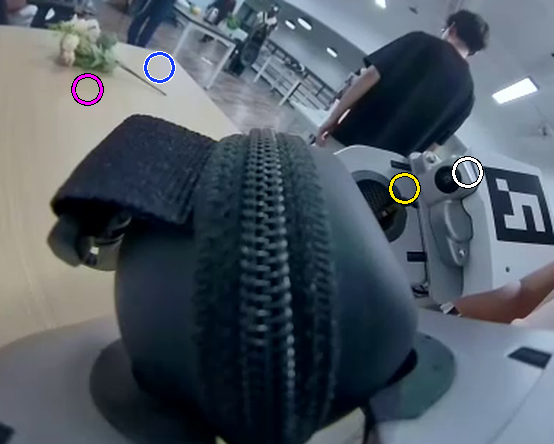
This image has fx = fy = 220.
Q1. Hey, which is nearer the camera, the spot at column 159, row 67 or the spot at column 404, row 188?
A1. The spot at column 404, row 188

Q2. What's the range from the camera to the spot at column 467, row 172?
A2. ~99 mm

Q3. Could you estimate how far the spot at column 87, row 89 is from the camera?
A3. ~311 mm

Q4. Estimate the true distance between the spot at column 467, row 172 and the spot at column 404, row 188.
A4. ~37 mm

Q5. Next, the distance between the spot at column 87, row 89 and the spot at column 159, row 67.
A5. ~330 mm

